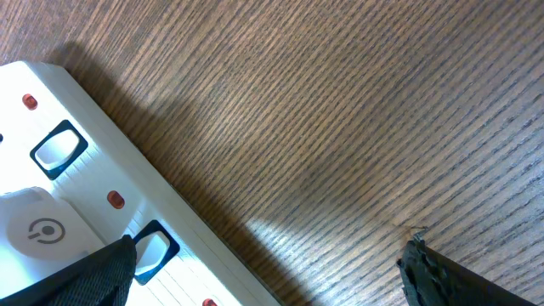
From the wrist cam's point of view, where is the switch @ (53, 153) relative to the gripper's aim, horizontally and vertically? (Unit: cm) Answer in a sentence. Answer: The in-plane displacement between the gripper axis and the switch @ (53, 153) amounts to 8.5 centimeters to the left and 2.6 centimeters up.
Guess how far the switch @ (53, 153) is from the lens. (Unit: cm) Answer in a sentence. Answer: Seen from the camera, the switch @ (53, 153) lies at a depth of 10.8 centimeters.
